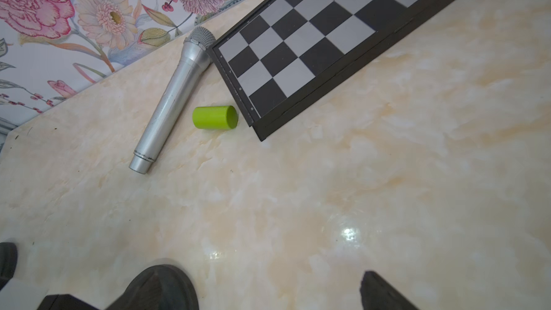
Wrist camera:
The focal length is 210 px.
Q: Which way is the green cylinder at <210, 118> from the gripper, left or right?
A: Left
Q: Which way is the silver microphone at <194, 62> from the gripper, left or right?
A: Left
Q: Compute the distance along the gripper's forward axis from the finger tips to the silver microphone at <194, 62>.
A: 0.296 meters
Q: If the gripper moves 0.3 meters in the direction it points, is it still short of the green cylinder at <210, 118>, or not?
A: No
